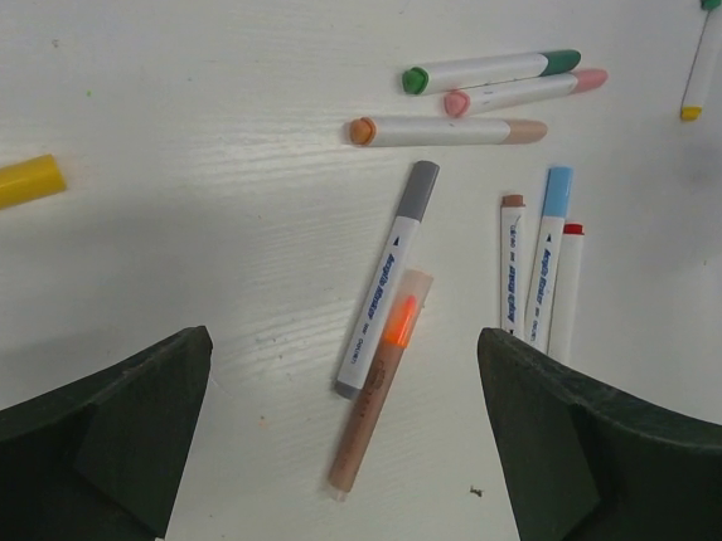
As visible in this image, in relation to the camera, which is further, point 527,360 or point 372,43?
point 372,43

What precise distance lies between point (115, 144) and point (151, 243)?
0.038 m

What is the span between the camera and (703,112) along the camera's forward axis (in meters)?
0.376

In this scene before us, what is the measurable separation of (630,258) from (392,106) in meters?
0.217

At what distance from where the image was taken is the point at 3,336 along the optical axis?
16.9 centimetres

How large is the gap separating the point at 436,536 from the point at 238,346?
16.9 cm

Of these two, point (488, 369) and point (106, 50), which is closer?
point (488, 369)

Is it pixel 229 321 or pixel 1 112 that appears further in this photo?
pixel 229 321

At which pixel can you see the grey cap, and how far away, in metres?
[421,185], 0.243 metres

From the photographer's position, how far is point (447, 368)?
27.1 centimetres

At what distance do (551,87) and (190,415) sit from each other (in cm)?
25.6

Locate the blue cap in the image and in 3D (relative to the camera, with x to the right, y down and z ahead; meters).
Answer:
(560, 188), at (0.119, -0.049, 0.293)

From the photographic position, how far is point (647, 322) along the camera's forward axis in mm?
364

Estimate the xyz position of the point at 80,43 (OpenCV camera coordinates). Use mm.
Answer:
(-98, -80, 173)

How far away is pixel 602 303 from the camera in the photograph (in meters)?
0.335

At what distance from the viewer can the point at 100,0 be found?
175mm

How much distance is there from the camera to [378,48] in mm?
231

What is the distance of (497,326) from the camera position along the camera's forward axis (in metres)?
0.287

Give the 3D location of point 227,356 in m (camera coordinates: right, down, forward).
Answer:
(-0.057, 0.037, 0.209)

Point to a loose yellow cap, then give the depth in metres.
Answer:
[10, 183], 0.160 metres

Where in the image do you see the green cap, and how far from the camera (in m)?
(561, 59), 0.279 m
